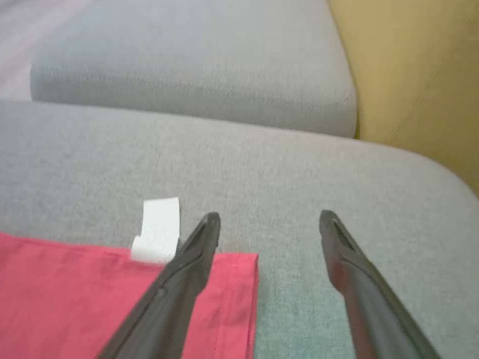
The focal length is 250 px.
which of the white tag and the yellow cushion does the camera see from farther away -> The yellow cushion
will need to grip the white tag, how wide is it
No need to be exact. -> ~0.03 m
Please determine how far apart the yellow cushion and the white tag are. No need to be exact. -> ~0.37 m
